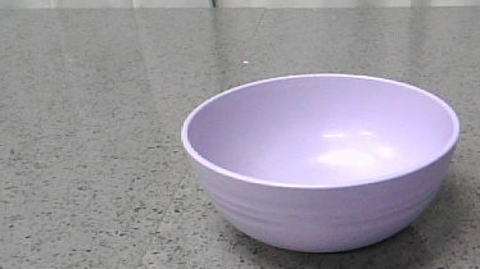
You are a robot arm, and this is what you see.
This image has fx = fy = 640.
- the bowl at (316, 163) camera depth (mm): 365
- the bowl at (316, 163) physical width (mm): 114
